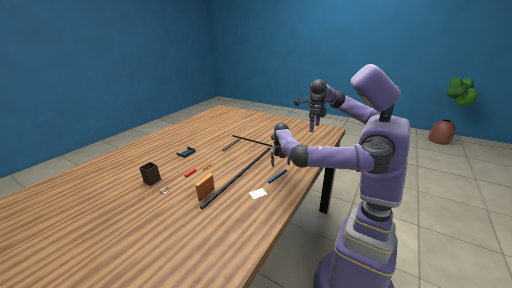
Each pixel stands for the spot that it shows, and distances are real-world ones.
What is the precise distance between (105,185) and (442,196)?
8.859 ft

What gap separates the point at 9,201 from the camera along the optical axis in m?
1.02

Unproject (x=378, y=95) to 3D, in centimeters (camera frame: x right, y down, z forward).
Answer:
(41.0, -16.2, 74.6)

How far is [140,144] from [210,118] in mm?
594

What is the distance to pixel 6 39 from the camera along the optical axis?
7.699 ft

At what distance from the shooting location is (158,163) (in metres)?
1.27

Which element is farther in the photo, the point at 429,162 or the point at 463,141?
the point at 463,141

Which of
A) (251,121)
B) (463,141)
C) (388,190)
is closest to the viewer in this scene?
(388,190)

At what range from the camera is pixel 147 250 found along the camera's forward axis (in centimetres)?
77.5

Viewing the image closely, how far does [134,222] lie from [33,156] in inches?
115.13

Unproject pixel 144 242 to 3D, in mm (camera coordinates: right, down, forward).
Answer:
(-402, 355, 804)

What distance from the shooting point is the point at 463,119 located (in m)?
3.09

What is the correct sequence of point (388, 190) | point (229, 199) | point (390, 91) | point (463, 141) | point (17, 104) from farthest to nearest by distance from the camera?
point (463, 141) > point (17, 104) > point (229, 199) > point (388, 190) > point (390, 91)

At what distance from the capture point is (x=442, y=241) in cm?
166.6

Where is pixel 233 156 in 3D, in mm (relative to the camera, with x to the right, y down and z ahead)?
(-133, 74, 1321)

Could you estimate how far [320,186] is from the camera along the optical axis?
7.442ft

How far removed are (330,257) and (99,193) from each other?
1.32 metres

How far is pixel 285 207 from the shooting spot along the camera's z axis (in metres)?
0.94

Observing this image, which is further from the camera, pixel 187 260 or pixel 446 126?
pixel 446 126

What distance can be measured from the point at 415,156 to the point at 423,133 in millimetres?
814

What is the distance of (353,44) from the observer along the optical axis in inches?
134.88

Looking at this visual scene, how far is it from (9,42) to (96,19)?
3.182ft

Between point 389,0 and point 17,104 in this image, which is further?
point 389,0
